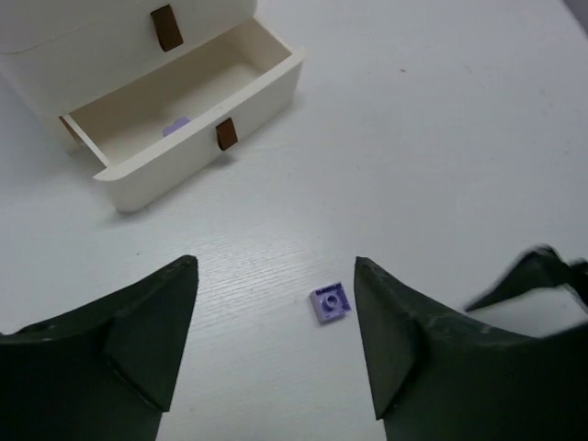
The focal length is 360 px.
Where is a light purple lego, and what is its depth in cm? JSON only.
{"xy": [329, 300], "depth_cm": 38.1}
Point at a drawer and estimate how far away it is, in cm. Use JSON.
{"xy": [240, 77], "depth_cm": 47.2}
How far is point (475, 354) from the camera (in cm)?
5.3
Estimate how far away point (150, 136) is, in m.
0.420
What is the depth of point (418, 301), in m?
0.095
